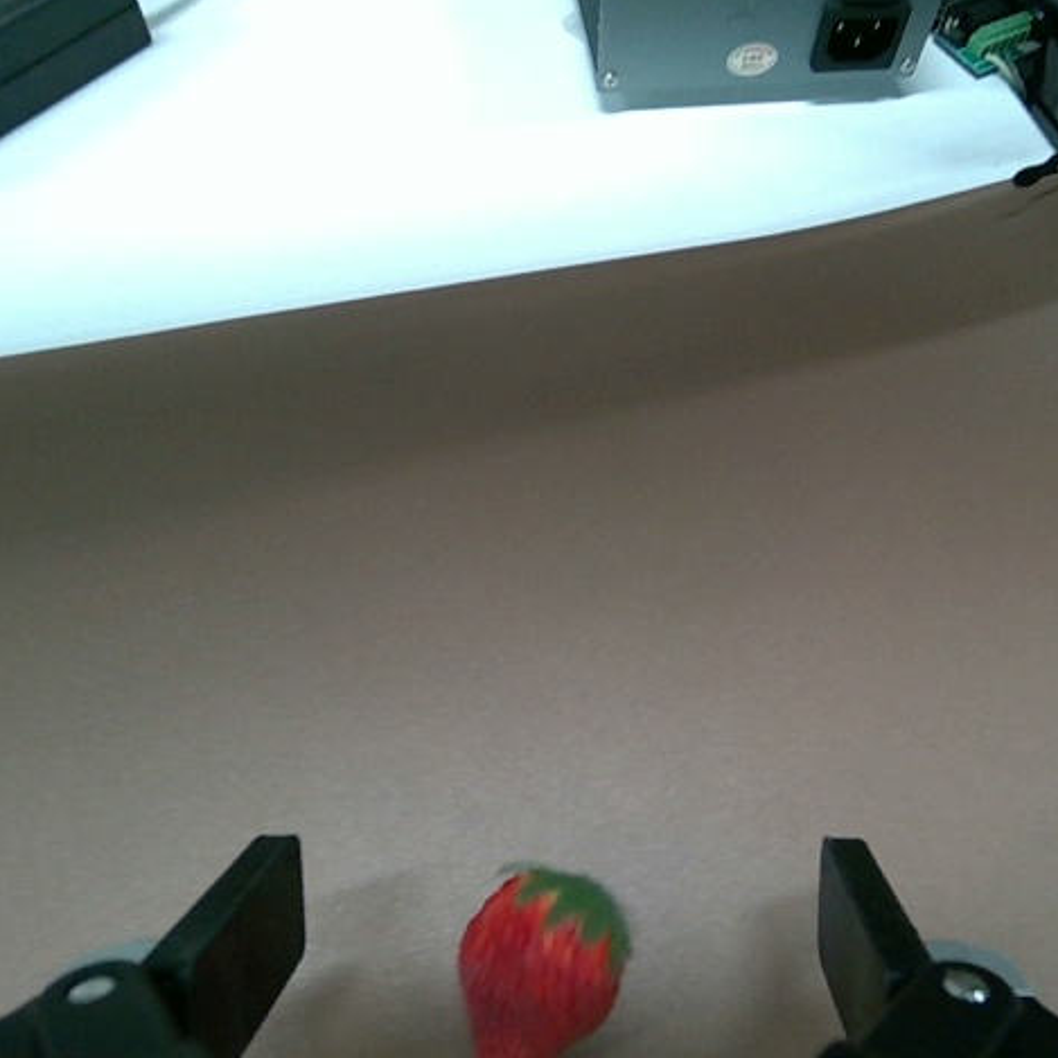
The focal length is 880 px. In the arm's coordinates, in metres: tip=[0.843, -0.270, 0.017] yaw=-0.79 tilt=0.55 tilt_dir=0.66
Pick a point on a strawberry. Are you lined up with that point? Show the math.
Strawberry: at (549, 944)
Spot straight below the gripper: (563, 865)
Error right in the image ≈ -0.003 m
Error up in the image ≈ -0.016 m
Image right, in the arm's axes = (cos(yaw), sin(yaw)) = (cos(-0.79), sin(-0.79)) = (0.704, -0.710)
Image up, in the arm's axes = (-sin(yaw), cos(yaw)) = (0.710, 0.704)
Move = error right × image right + error up × image up = -0.003 × (0.704, -0.710) + (-0.016) × (0.710, 0.704) = (-0.013, -0.009) m
Target = tip + move = (0.843, -0.270) + (-0.013, -0.009) = (0.830, -0.279) m
Length of the move = √((-0.013)² + (-0.009)²) = 0.016 m
Lined up (within 0.02 m)? 0.016 < 0.02, so yes
